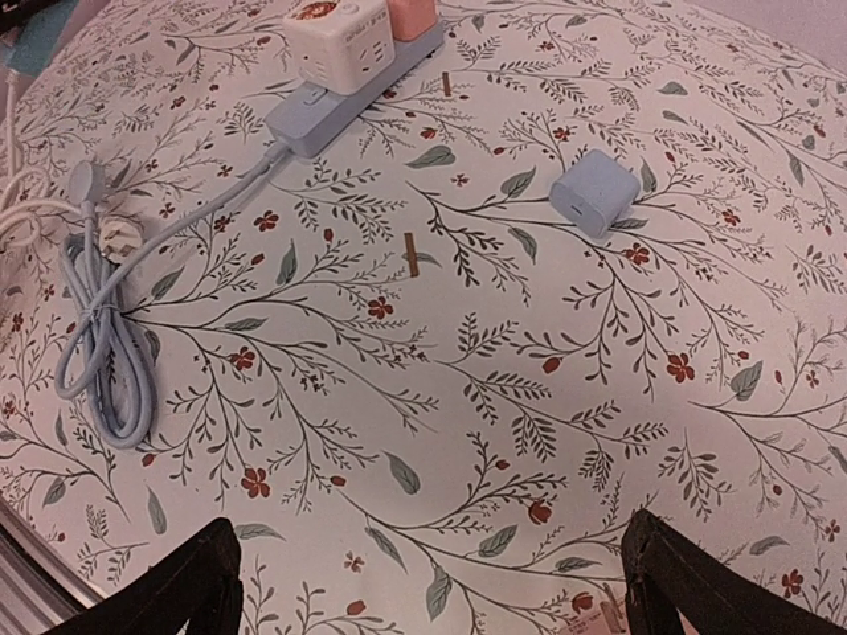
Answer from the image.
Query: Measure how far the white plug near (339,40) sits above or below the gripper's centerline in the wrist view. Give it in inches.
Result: Go 5.6 inches up.
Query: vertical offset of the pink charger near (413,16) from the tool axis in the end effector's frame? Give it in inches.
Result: Move 6.7 inches up.
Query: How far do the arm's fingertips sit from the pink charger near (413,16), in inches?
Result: 13.5 inches away.
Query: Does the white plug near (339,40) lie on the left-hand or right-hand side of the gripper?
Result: Going by the photo, left.
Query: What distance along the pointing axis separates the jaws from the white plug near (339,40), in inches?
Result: Estimated 9.2 inches.
